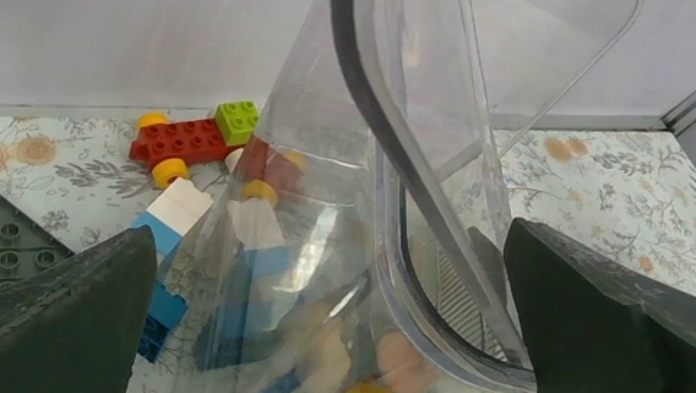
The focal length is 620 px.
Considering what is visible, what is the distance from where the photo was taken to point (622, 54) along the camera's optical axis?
0.73 meters

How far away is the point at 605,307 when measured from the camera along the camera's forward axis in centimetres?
9.8

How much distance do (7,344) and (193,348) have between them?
1.199ft

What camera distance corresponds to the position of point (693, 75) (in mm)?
843

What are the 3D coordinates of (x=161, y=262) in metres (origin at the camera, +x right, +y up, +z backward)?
(-0.121, -0.042, -0.403)

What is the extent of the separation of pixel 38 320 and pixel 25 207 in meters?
0.41

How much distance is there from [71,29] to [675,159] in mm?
771

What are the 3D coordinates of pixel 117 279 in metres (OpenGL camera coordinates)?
(-0.046, -0.016, -0.123)

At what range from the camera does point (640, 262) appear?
701 mm

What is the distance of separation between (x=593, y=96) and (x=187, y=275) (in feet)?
1.94

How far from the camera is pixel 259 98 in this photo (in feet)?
1.92

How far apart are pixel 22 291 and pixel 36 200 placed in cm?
40.1

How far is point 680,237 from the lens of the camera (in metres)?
0.76

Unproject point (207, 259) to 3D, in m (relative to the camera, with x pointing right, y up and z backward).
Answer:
(-0.097, -0.043, -0.432)

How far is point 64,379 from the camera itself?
0.10 m

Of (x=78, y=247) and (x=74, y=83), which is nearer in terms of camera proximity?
(x=78, y=247)

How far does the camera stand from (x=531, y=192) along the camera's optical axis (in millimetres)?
691

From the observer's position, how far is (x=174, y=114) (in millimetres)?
546

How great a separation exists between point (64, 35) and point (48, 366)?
41.9cm
